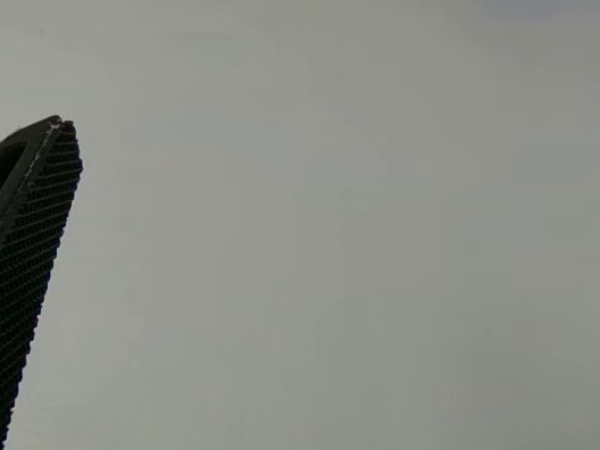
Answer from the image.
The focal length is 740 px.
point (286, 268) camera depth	29.4 cm
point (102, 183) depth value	33.6 cm
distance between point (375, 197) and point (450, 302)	6.5 cm
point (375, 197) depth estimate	32.3 cm
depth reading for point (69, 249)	30.6 cm
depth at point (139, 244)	30.7 cm
